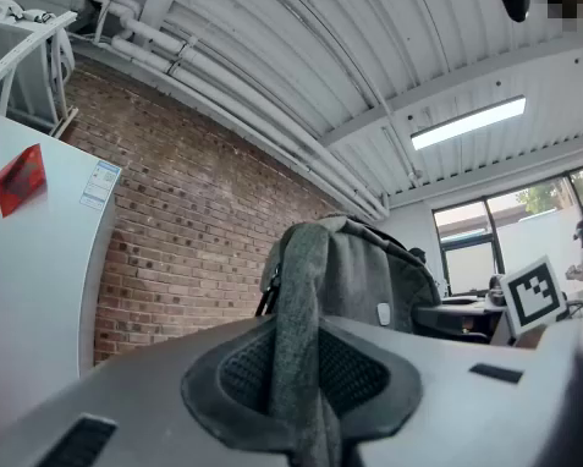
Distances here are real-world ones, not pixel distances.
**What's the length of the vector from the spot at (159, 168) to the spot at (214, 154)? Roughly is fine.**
about 45 cm

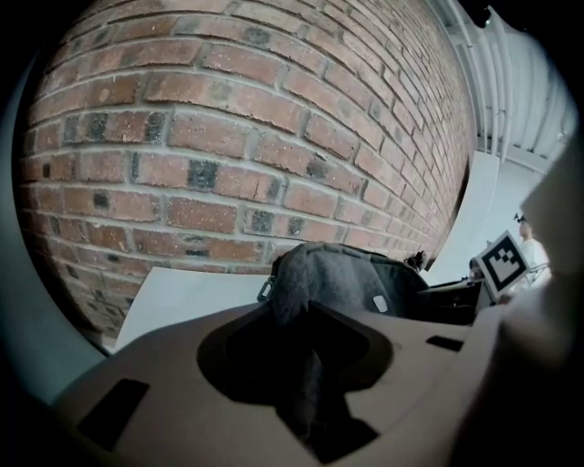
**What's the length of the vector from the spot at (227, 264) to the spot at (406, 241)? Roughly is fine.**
about 70 cm

